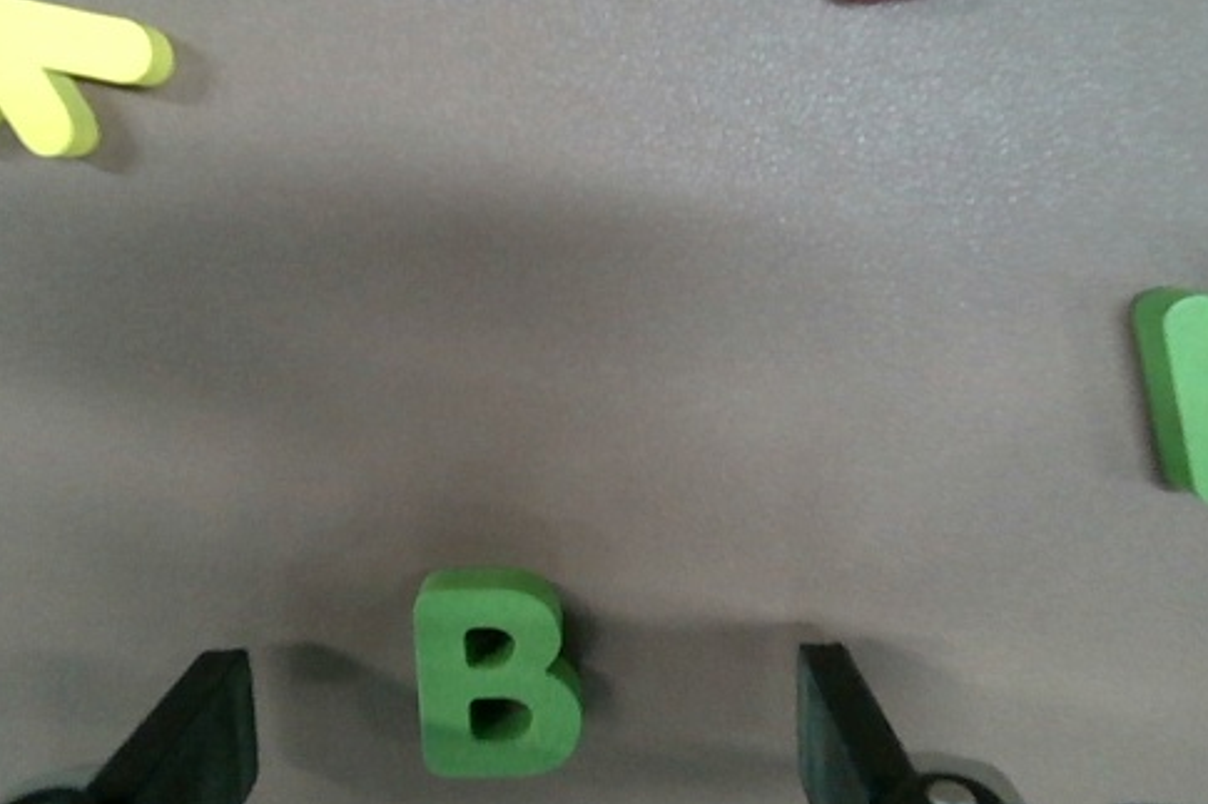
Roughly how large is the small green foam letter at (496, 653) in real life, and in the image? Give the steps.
Real span ≈ 3.2 cm
Opposite edges: (491, 567), (505, 776)
Span in the image = sqrt((505 - 491)^2 + (776 - 567)^2) = 209 px
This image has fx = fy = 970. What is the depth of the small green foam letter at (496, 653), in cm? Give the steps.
Distance from the camera = focal length * real span / span in the image = 970 * 3.2 / 209 = 14.9 cm
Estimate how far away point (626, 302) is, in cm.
14.3
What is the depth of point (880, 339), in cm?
14.3
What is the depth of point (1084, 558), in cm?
14.7
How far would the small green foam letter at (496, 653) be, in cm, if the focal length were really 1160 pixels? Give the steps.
Distance from the camera = focal length * real span / span in the image = 1160 * 3.2 / 209 = 17.8 cm
